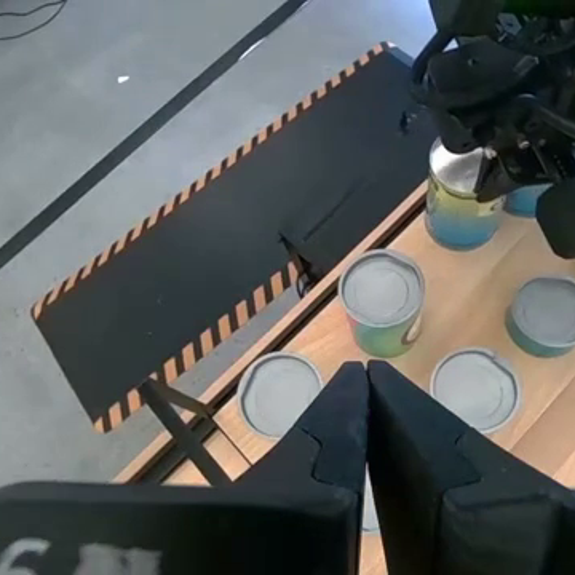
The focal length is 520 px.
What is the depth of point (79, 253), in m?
1.684
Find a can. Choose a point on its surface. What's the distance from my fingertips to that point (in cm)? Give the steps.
Where the fingertips would meet: pixel (361, 383), depth: about 11.0 cm
Can: pixel (380, 285), depth: about 40.0 cm
Forward = object depth - fingertip depth = 40.0 - 11.0 = 29.0 cm
Right of the fingertips: about 4.2 cm
Down from the fingertips: about -2.5 cm
Distance = sqrt(forward^2 + right^2 + down^2) = sqrt(29.0^2 + 4.2^2 + (-2.5)^2) = 29.4 cm
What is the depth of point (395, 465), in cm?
7.8
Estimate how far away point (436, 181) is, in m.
0.412
